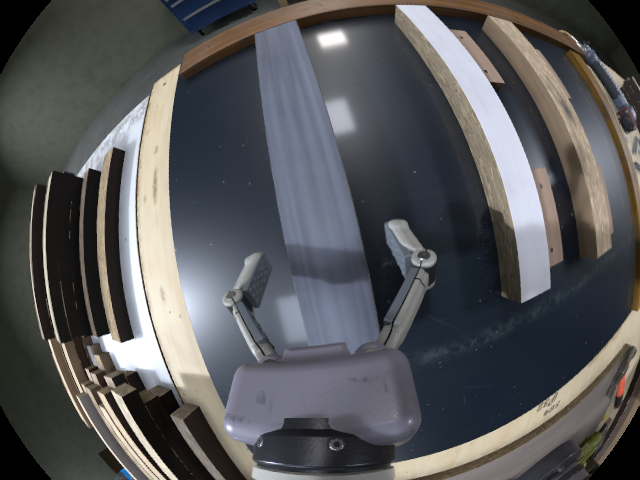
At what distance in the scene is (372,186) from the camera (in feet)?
0.539

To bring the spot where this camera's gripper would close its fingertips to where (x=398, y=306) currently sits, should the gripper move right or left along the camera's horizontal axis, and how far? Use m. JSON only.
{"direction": "right", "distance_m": 0.025}

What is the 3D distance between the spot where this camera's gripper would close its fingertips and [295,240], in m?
0.025

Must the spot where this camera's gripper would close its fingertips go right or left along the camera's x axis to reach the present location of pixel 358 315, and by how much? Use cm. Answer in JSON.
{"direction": "right", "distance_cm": 2.2}

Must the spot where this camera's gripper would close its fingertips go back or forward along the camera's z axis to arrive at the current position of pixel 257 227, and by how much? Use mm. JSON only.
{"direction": "forward", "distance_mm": 51}

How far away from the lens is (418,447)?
0.144 meters

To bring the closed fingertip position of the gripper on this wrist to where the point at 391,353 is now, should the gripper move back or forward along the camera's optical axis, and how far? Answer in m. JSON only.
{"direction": "back", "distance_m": 0.080}

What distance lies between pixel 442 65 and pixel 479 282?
197mm

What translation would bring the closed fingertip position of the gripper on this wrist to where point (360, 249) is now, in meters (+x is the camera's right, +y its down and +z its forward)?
(0.023, -0.002, 0.006)

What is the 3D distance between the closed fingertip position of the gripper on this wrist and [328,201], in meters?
0.035

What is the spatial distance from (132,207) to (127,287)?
0.126 metres

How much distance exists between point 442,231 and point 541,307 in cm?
14.8

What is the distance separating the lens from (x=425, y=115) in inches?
6.17

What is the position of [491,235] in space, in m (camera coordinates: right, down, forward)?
(0.146, -0.004, 0.144)

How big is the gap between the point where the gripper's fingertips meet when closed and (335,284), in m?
0.024

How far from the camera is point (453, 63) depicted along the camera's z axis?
123 millimetres

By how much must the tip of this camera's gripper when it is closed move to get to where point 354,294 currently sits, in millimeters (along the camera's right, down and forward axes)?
(19, 27, 6)

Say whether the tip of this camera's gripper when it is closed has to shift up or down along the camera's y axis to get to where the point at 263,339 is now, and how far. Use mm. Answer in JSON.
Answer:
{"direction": "down", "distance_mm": 32}

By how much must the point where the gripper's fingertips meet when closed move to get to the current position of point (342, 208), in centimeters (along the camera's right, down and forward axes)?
(1.2, -2.8, 0.9)

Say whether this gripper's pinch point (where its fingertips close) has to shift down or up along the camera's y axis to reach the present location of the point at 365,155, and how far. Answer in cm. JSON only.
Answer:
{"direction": "up", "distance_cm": 7.7}
